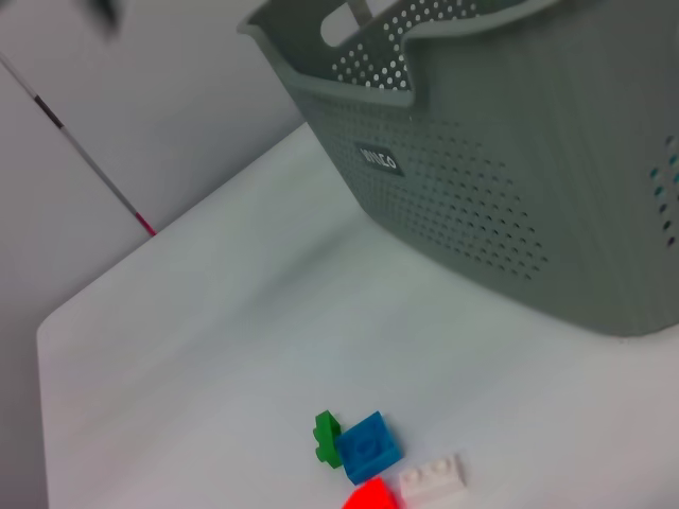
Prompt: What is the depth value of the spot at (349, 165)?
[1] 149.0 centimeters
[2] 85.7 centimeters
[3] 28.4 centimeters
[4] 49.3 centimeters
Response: 4

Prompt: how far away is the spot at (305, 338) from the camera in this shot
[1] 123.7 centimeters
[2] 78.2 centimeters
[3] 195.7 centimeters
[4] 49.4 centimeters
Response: 4

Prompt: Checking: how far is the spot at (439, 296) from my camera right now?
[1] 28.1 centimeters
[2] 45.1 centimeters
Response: 2

